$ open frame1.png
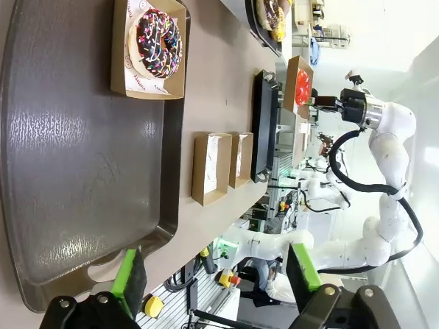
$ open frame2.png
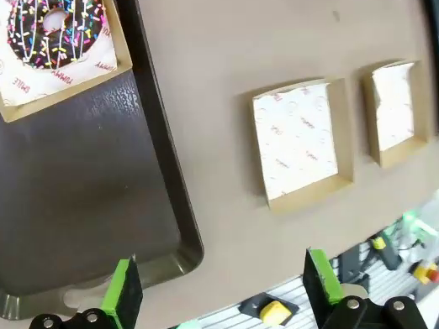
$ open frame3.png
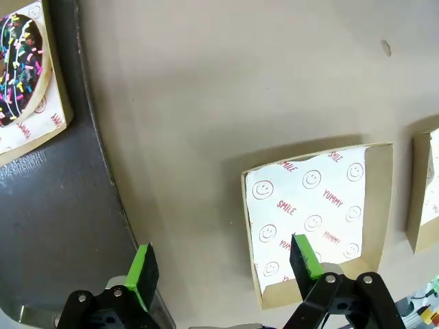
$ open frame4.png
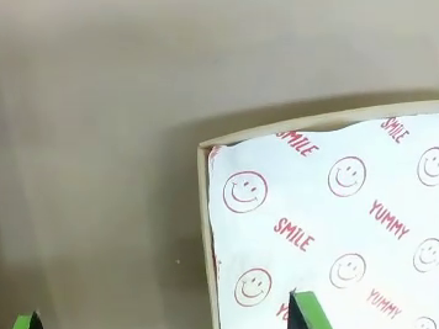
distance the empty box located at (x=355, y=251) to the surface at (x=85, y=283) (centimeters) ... 12.1
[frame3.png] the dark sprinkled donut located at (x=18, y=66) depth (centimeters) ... 12.2
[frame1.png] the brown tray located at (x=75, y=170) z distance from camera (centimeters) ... 26.2
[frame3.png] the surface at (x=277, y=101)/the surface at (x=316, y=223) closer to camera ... surface at (x=277, y=101)
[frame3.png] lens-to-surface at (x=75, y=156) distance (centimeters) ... 18.6
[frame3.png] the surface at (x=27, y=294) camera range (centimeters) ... 23.3
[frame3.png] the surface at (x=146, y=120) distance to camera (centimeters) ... 18.6
